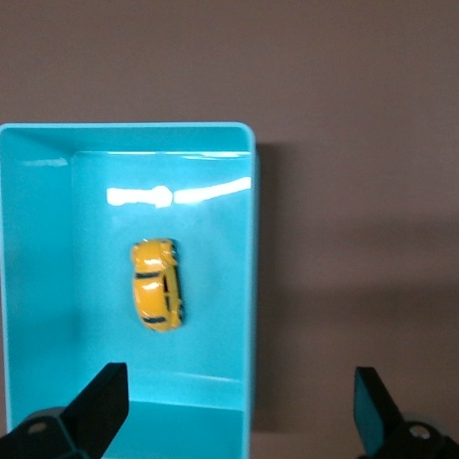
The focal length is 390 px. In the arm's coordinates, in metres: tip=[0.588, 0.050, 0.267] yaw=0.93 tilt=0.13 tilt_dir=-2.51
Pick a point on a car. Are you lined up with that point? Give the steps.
Car: pixel (156, 288)
Spot straight below the gripper: (287, 285)
Error right in the picture ≈ -0.138 m
Error up in the picture ≈ 0.002 m
Picture right, in the arm's axes = (cos(yaw), sin(yaw)) = (cos(0.93), sin(0.93)) = (0.598, 0.802)
Picture up, in the arm's axes = (-sin(yaw), cos(yaw)) = (-0.802, 0.598)
Move = error right · picture right + error up · picture up = -0.138 · (0.598, 0.802) + 0.002 · (-0.802, 0.598) = (-0.084, -0.109) m
Target = tip + move = (0.588, 0.050) + (-0.084, -0.109) = (0.504, -0.059) m
Distance to move = √((-0.084)² + (-0.109)²) = 0.138 m
Lined up (within 0.02 m)? 0.138 ≥ 0.02, so no
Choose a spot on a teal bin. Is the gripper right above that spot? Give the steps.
Teal bin: pixel (85, 191)
Spot straight below the gripper: (287, 285)
Error right in the picture ≈ -0.234 m
Error up in the picture ≈ 0.111 m
Picture right, in the arm's axes = (cos(yaw), sin(yaw)) = (cos(0.93), sin(0.93)) = (0.598, 0.802)
Picture up, in the arm's axes = (-sin(yaw), cos(yaw)) = (-0.802, 0.598)
Move = error right · picture right + error up · picture up = -0.234 · (0.598, 0.802) + 0.111 · (-0.802, 0.598) = (-0.229, -0.121) m
Target = tip + move = (0.588, 0.050) + (-0.229, -0.121) = (0.359, -0.071) m
Distance to move = √((-0.229)² + (-0.121)²) = 0.259 m
Lined up (within 0.02 m)? 0.259 ≥ 0.02, so no
